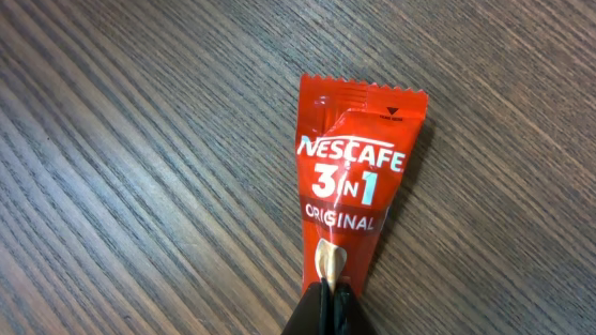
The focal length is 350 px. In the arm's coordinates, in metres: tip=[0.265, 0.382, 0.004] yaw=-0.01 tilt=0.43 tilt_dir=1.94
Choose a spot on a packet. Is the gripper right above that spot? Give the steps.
Packet: at (361, 118)
Spot straight below the gripper: (339, 276)
Gap right in the image ≈ 0.008 m
Gap up in the image ≈ 0.049 m
Image right, in the arm's axes = (cos(yaw), sin(yaw)) = (cos(-0.01), sin(-0.01)) = (1.000, -0.010)
Image up, in the arm's axes = (-sin(yaw), cos(yaw)) = (0.010, 1.000)
Move = gap right × image right + gap up × image up = 0.008 × (1.000, -0.010) + 0.049 × (0.010, 1.000) = (0.008, 0.049) m
Target = tip + move = (0.265, 0.382) + (0.008, 0.049) = (0.273, 0.431) m
Distance to move = √(0.008² + 0.049²) = 0.050 m
Lined up (within 0.02 m)? 0.050 ≥ 0.02, so no
